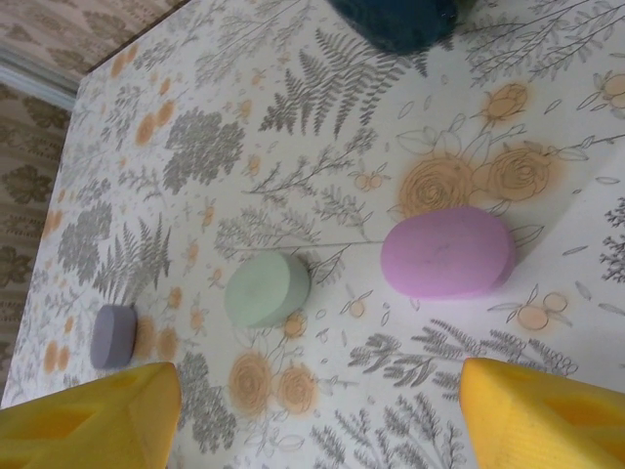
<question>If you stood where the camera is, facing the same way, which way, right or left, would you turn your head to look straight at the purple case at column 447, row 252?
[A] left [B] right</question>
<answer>B</answer>
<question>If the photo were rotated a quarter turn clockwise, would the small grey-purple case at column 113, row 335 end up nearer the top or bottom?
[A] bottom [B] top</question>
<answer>B</answer>
